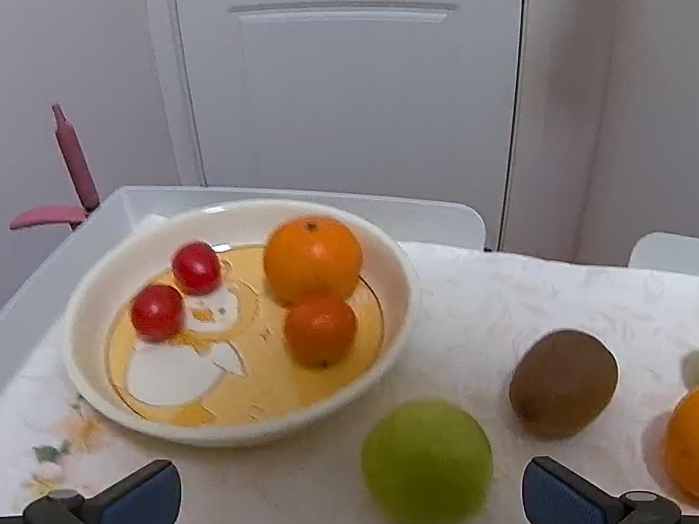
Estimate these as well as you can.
[request] Swinging the camera to the left, is the bowl seen at (238, 224) lost from view later or earlier than the middle of the current shot?
[reply] later
[request] If this photo were printed as a transparency, would the bowl seen at (238, 224) appear on the left or right when viewed face-down?
[reply] right
